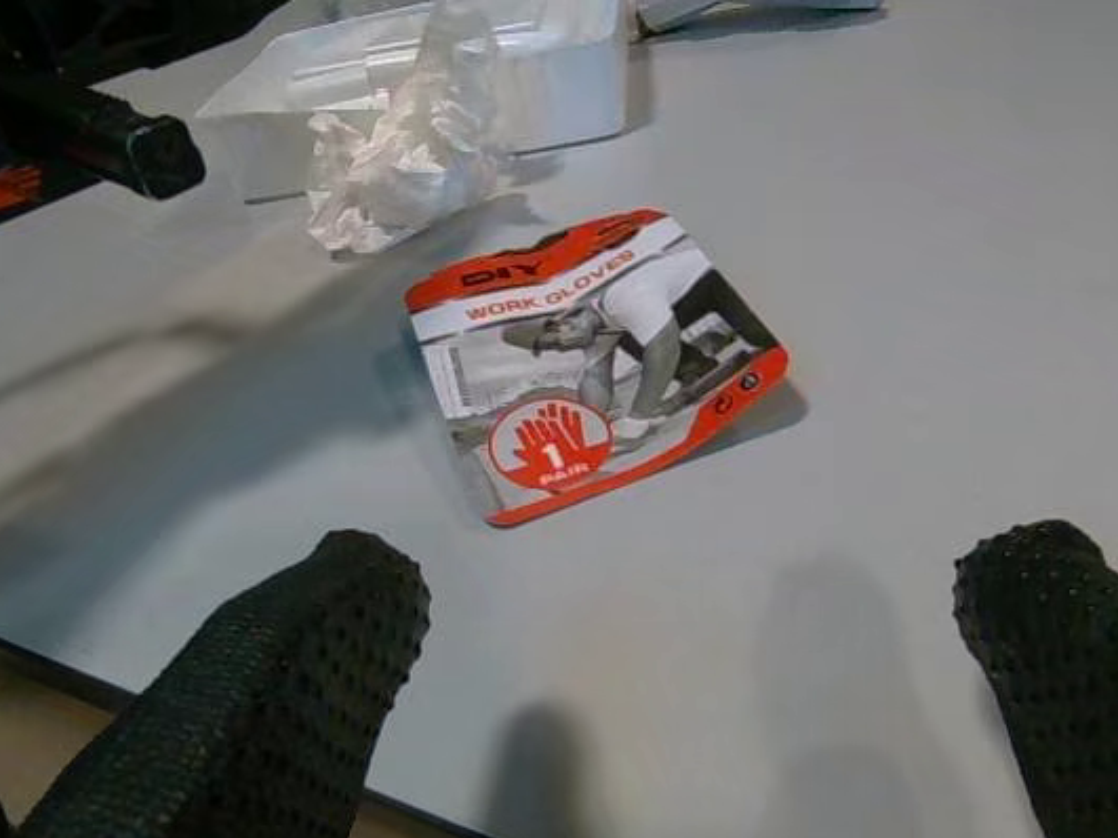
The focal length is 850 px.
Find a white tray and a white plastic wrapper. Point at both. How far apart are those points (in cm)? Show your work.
White tray: at (563, 47), depth ≈ 27.5 cm
White plastic wrapper: at (386, 184), depth ≈ 26.0 cm
Gap across the image ≈ 7.4 cm
Depth gap = 27.5 − 26.0 = 1.5 cm
Total distance = √(gap across the image² + depth gap²) = √(7.4² + 1.5²) = 7.6 cm
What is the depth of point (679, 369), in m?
0.183
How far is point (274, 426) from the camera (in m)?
0.208
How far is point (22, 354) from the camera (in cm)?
25.2
